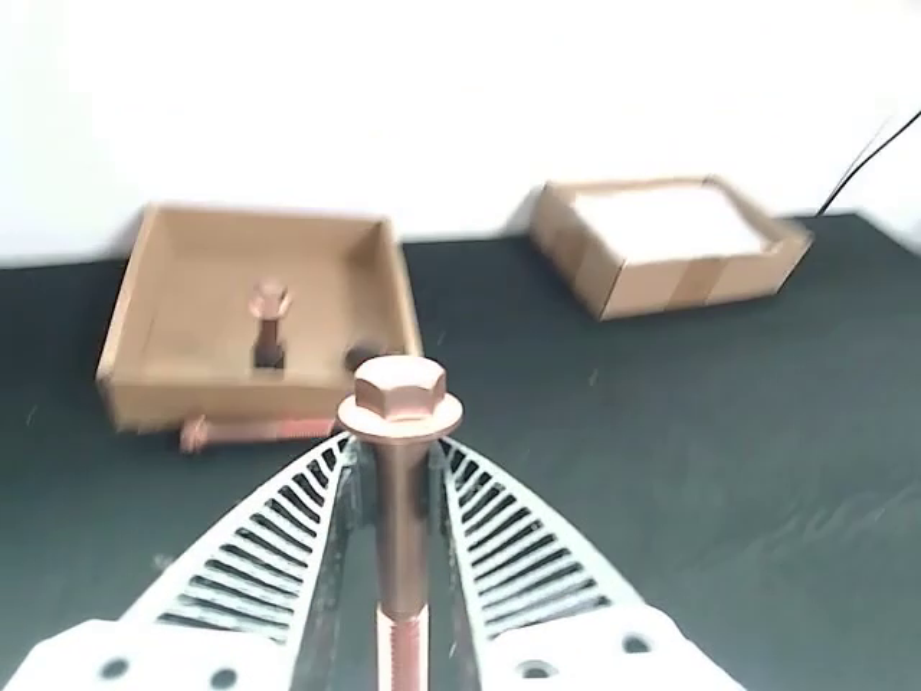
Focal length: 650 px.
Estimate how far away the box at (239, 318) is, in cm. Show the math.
Actual size ≈ 20.8 cm
Opposite edges: (112, 318), (415, 318)
Apparent size = 415 - 112 = 303 px
Distance = focal length * actual size / apparent size = 650 * 20.8 / 303 = 44.6 cm
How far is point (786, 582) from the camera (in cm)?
38.9
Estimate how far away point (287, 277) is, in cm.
59.1
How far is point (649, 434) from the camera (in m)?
0.484
